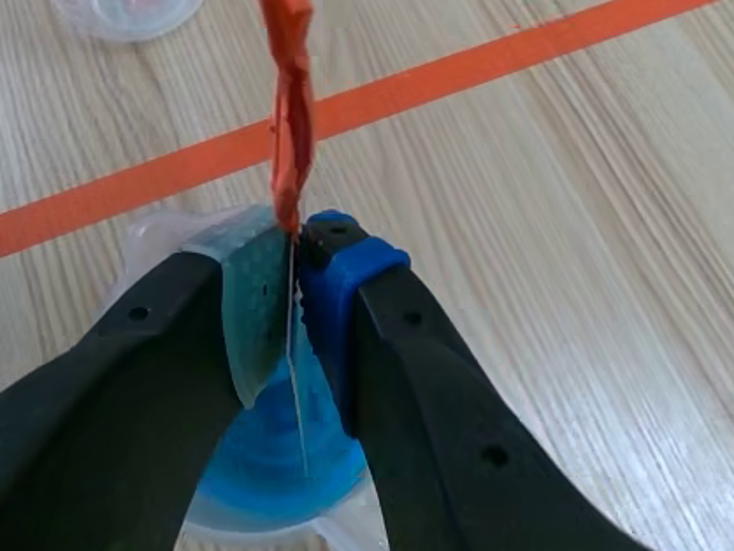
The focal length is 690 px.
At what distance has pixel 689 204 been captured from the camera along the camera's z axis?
302mm

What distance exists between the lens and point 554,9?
0.331 metres

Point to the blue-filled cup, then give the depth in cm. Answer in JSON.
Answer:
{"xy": [273, 486], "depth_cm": 24.5}

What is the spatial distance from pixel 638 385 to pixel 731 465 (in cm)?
4.5

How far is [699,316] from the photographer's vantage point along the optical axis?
0.288m

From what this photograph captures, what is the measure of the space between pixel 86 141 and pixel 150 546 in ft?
0.851

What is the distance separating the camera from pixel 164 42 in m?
0.322

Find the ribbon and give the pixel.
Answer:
(283, 34)

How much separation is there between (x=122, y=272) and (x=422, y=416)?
0.237 metres

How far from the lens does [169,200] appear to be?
299 millimetres

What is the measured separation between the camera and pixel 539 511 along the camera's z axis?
0.061 metres

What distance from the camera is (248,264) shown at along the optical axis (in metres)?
0.109

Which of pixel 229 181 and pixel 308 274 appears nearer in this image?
pixel 308 274

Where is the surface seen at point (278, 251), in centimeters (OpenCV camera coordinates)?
(-1.5, -0.4, 11.9)

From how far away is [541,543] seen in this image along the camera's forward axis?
5.8cm

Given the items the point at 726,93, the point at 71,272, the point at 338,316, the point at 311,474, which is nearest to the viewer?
the point at 338,316

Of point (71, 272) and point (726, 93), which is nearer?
point (71, 272)

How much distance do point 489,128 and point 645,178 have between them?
0.240 ft

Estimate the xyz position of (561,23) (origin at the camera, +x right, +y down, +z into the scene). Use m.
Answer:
(0.095, -0.124, 0.328)
